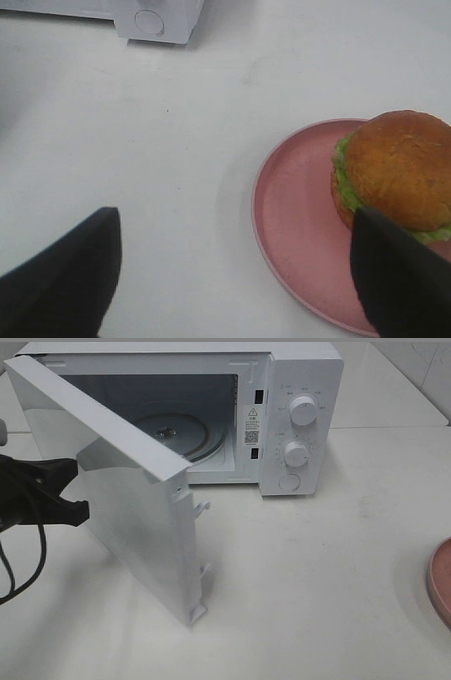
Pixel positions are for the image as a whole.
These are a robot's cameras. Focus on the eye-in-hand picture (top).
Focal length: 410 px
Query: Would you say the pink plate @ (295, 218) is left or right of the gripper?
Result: Right.
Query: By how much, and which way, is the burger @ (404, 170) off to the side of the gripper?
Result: 13 cm right.
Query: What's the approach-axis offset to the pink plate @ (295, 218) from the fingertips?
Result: 21 cm.
